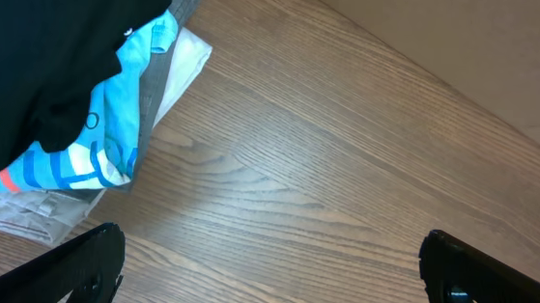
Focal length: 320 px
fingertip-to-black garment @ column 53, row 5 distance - 236 millimetres
